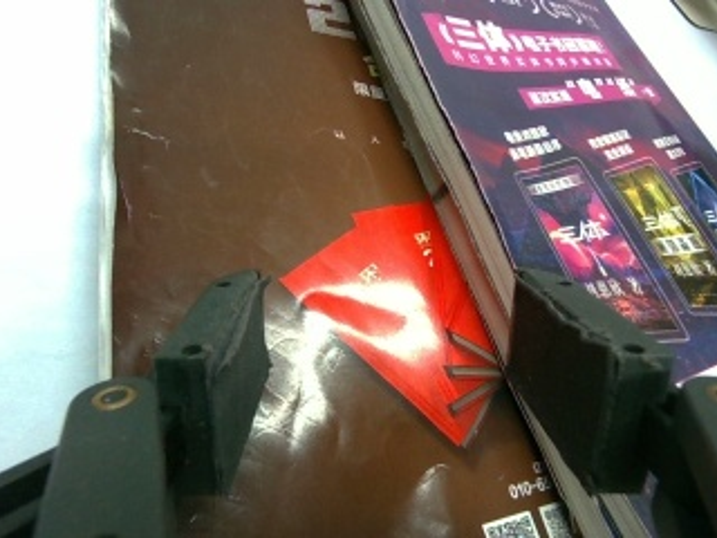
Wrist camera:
The brown cover at (245, 169) and the surface at (23, 308) are 6.3 cm apart.
The distance from the camera to the brown cover at (245, 169) is 13.5 cm.
In camera coordinates, the surface at (193, 249) has a depth of 11.7 cm.
